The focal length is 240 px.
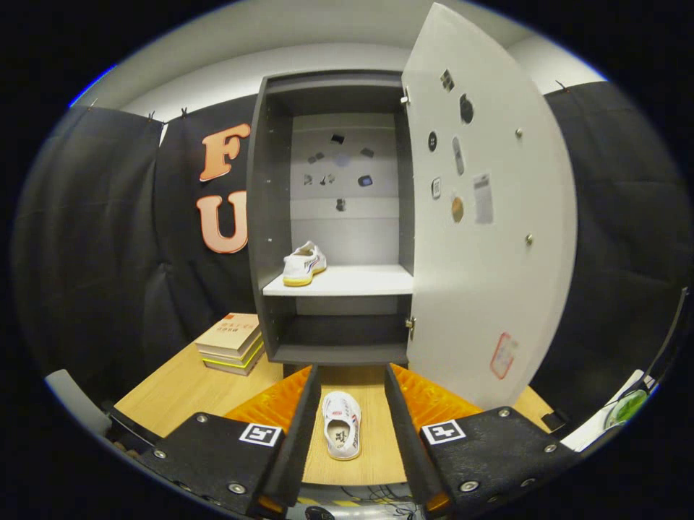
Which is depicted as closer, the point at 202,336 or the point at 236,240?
the point at 202,336

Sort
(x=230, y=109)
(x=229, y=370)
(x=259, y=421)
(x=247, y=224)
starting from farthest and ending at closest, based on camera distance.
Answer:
(x=230, y=109), (x=229, y=370), (x=247, y=224), (x=259, y=421)

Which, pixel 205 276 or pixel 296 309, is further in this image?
pixel 205 276

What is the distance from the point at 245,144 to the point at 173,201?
44.0cm

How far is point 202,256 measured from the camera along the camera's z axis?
0.88 meters

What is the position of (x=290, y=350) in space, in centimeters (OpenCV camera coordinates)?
(-13.1, 24.2, 50.5)

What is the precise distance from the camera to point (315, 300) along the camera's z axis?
0.71 meters

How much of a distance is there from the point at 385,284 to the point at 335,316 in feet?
0.94

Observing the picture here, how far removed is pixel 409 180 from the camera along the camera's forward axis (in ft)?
1.77

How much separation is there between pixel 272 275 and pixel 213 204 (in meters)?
0.58

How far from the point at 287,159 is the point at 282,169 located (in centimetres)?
6.6

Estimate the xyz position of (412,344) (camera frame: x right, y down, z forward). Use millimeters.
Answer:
(131, 194, 433)

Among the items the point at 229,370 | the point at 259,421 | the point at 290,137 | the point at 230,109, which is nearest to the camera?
the point at 259,421

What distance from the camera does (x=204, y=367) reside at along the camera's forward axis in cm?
54.0

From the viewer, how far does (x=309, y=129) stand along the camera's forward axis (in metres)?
0.65

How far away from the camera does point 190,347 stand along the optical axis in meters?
0.63

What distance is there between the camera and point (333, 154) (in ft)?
2.19

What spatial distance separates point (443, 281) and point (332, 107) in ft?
2.22

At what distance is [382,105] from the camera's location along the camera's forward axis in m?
0.57

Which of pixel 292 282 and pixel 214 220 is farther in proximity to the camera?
pixel 214 220

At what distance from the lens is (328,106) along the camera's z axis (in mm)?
582

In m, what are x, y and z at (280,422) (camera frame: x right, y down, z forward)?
(-0.030, 0.083, 0.079)

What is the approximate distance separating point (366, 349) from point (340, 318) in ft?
0.61
